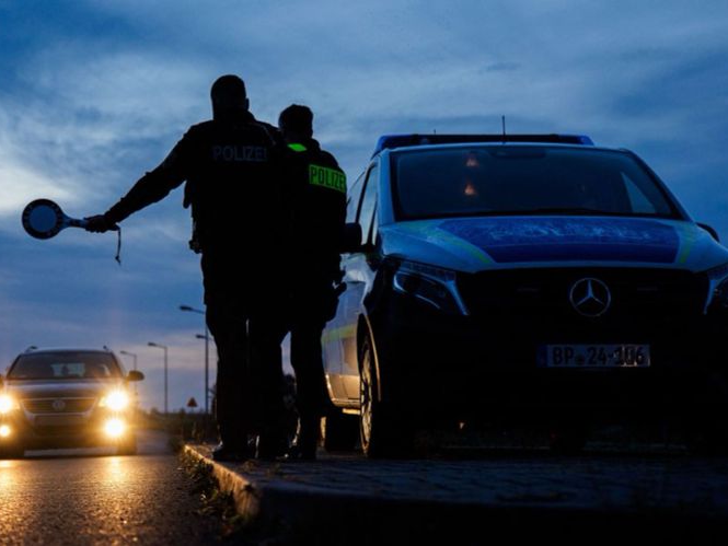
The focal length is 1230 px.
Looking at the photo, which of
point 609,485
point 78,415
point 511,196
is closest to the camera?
point 609,485

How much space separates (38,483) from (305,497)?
195 inches

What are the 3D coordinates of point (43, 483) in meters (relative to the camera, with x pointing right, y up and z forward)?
(-2.20, -1.45, 8.36)

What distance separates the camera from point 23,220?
27.1 ft

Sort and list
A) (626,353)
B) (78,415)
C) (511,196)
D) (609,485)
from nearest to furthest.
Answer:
(609,485), (626,353), (511,196), (78,415)

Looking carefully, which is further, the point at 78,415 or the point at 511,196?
the point at 78,415

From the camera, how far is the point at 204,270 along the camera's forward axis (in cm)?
724

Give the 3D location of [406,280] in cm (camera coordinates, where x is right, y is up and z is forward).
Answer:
(25, -4, 715)

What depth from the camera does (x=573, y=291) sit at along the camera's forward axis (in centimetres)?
681

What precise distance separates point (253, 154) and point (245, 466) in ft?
6.71

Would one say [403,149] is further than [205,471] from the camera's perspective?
Yes

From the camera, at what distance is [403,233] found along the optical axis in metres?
7.61

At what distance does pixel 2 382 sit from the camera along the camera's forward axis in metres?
18.2

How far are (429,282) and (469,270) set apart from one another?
260 millimetres

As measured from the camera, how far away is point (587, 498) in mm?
3629

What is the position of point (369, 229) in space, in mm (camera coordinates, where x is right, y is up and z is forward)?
(37, 300, 8462)

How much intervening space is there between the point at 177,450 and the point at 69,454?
4139 mm

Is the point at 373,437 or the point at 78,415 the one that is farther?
the point at 78,415

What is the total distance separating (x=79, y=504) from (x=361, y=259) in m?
2.93

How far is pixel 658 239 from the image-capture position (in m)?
7.28

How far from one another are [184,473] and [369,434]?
205 cm

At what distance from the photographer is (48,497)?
6764 millimetres

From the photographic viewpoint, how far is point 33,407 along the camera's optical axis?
1785 centimetres
